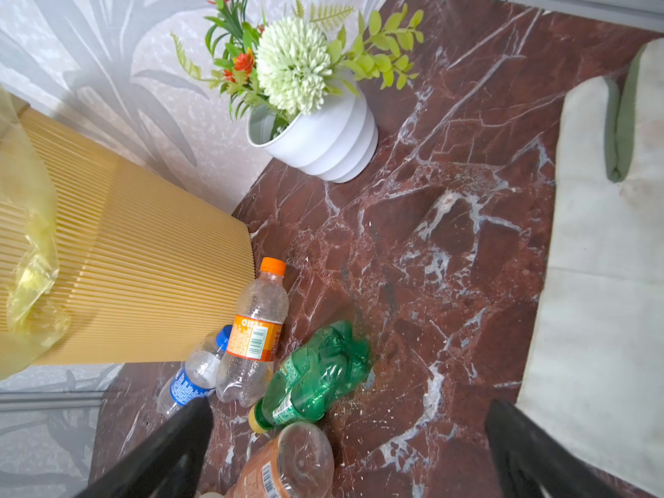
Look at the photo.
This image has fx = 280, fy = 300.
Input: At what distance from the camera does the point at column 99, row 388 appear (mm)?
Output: 811 millimetres
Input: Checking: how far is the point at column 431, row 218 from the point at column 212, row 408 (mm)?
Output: 395 millimetres
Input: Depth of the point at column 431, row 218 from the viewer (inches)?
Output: 10.5 inches
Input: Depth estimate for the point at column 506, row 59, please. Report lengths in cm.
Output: 26.2 centimetres
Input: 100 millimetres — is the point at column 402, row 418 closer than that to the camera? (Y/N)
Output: N
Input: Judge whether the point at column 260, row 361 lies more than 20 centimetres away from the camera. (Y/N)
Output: Y
